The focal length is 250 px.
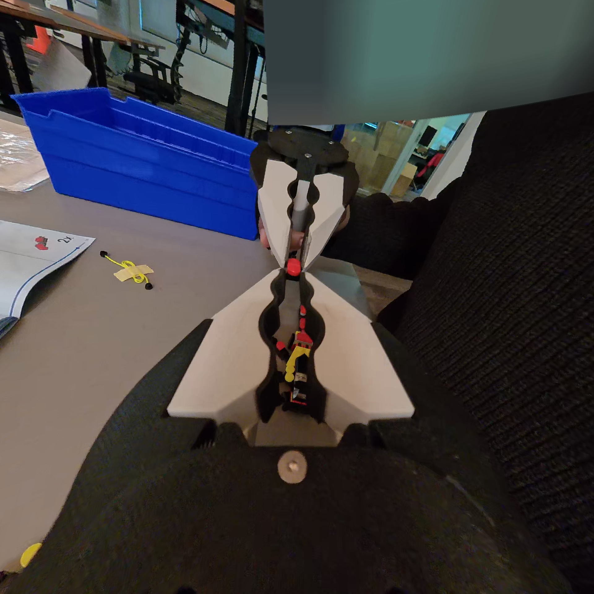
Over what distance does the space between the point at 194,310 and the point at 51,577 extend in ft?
0.764

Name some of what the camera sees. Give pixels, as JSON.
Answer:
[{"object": "taped yellow string", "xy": [133, 273]}]

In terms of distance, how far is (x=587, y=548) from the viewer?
10.4 centimetres

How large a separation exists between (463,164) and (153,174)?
3.020m

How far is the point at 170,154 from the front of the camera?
11.90 inches

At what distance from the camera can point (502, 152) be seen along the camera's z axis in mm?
190

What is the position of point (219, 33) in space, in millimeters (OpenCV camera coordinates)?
(-542, -1841, 1742)

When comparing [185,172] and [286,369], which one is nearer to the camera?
[286,369]

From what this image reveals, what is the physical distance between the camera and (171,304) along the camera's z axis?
25.6 centimetres

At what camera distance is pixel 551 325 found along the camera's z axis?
13.2 centimetres

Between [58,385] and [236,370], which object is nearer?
[236,370]

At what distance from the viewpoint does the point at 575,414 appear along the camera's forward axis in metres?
0.115

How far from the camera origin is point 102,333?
0.210 meters

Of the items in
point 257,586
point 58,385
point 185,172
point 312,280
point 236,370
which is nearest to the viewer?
point 257,586

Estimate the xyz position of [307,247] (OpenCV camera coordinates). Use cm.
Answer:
(0.7, -3.1, 15.6)

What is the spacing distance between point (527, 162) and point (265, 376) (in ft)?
0.727

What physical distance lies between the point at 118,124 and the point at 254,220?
12.53 inches

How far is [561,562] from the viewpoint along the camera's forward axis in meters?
0.112
